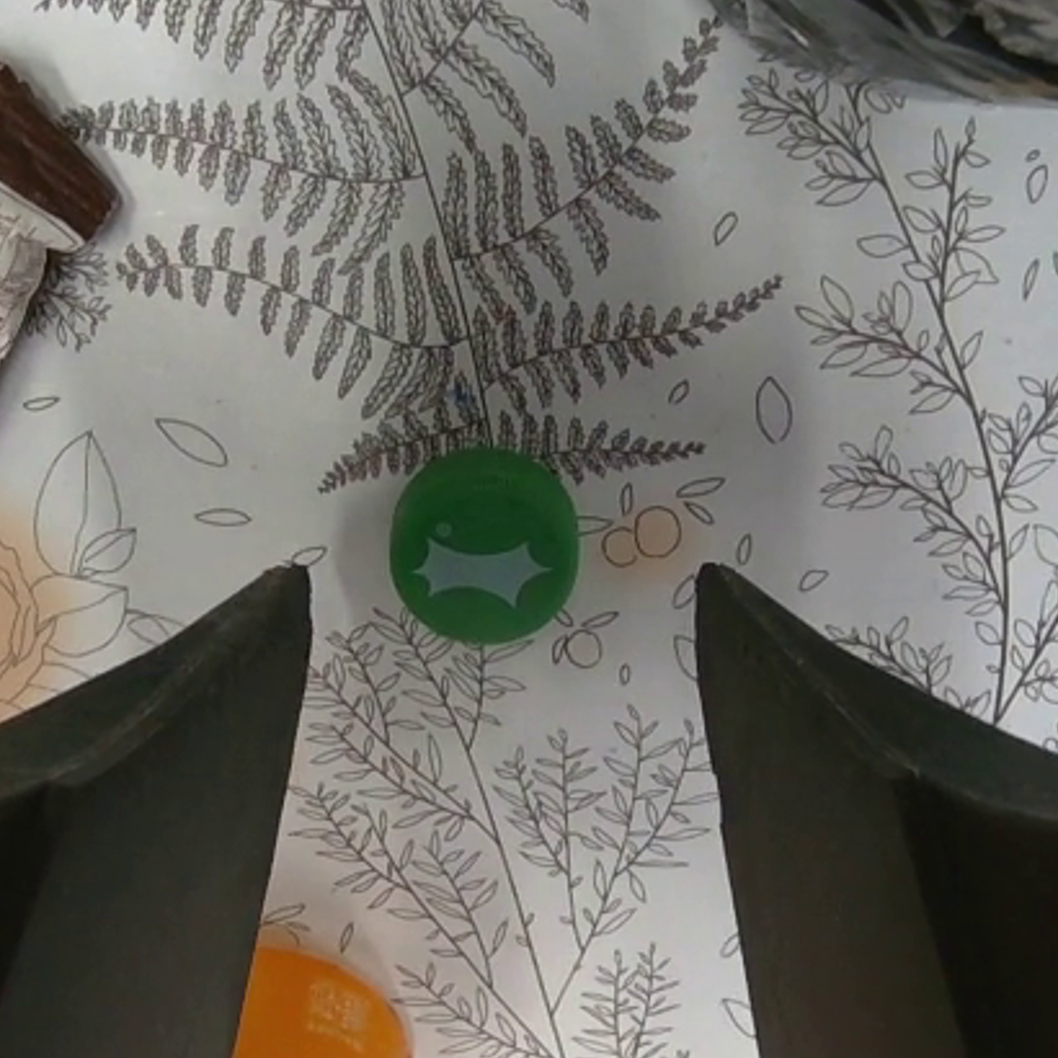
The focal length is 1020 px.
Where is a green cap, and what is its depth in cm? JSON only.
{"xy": [483, 545], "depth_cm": 15.3}
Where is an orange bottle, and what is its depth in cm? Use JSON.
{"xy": [316, 1015], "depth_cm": 17.6}
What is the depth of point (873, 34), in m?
0.098
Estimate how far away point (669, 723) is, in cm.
17.7
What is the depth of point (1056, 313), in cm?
15.4
